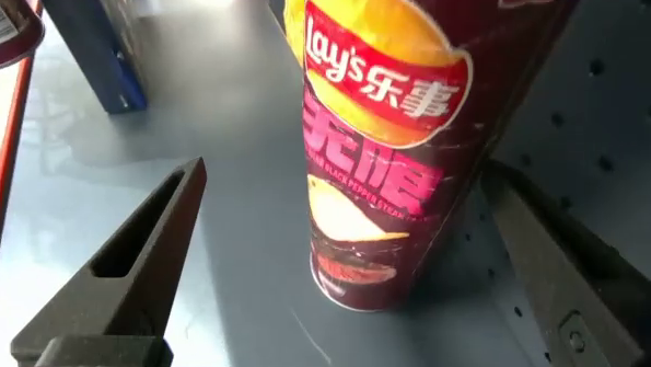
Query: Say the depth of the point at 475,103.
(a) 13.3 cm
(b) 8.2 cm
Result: (b) 8.2 cm
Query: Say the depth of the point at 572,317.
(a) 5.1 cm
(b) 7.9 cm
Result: (b) 7.9 cm
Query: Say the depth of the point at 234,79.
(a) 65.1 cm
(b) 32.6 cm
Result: (b) 32.6 cm
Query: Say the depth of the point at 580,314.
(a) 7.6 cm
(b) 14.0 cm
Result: (a) 7.6 cm
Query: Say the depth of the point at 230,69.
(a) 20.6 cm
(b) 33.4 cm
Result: (b) 33.4 cm
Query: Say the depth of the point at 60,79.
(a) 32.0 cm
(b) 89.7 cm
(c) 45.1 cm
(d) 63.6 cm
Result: (a) 32.0 cm
